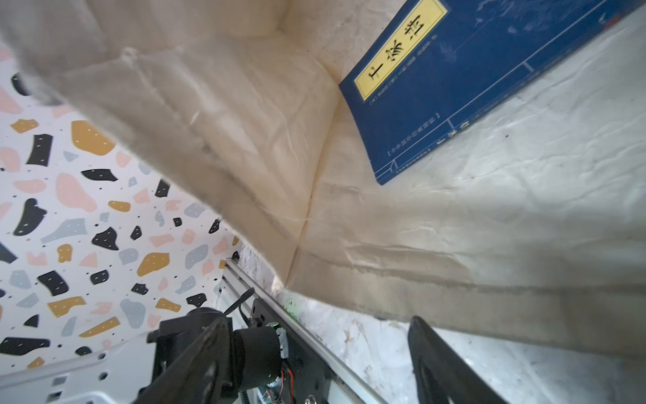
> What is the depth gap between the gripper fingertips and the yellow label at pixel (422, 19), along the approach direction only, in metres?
Something like 0.152 metres.
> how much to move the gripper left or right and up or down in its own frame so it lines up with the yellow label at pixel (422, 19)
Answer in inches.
Move the gripper 3.1 inches right and 5.0 inches up.
